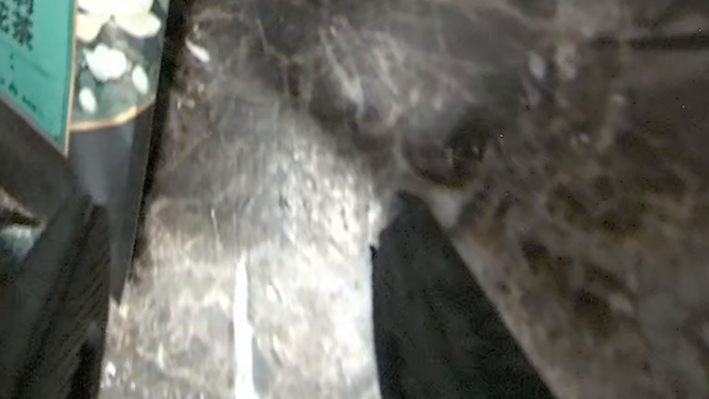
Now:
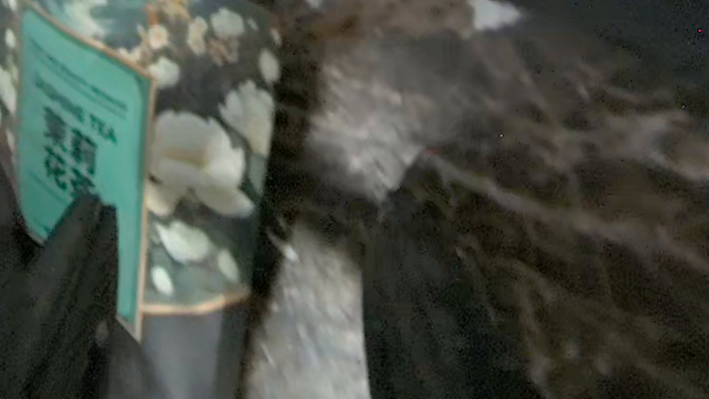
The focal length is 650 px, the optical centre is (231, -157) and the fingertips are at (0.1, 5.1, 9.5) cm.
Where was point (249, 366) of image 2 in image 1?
[162, 159]
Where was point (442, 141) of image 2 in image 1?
out of view
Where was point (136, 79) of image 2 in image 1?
out of view
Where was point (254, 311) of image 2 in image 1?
[160, 113]
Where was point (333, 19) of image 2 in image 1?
out of view
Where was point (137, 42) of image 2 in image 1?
out of view
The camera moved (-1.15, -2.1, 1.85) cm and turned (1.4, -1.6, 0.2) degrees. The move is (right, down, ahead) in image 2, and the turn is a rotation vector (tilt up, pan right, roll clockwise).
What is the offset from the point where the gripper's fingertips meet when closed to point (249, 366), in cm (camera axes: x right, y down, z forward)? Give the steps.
Same point in image 1: (162, 159)
Lens distortion: small
Without the rotation = (162, 159) rotated by (-1.4, 1.6, -0.2) degrees = (181, 178)
Parallax in y = 178 - 366 = -188 px
Pixels from centre = 178 - (-157) = 335 px
Depth = (focal length * move down - pixels from centre * move ahead) / parallax = (650 * (-2.1) - 335 * 1.85) / (-188) = (-1365 - 619.75) / (-188) = -1984.75 / (-188) = 10.6 cm
Right of the camera: about 0.3 cm
Down from the camera: about 8.0 cm
Offset = (right, down, depth) - fingertips = (0.3, 8.0, 10.6) - (0.1, 5.1, 9.5) = (0.2, 2.9, 1.1) cm
Would closing now pinch that exact spot? no
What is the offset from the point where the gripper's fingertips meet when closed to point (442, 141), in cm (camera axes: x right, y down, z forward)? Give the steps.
Same point in image 1: out of view, so can't triangulate
Estimated depth: about 9.2 cm
Right of the camera: about 3.0 cm
Down from the camera: about 3.9 cm
Offset = (right, down, depth) - fingertips = (3.0, 3.9, 9.2) - (0.1, 5.1, 9.5) = (2.9, -1.2, -0.3) cm
Would closing now pinch that exact spot? maybe
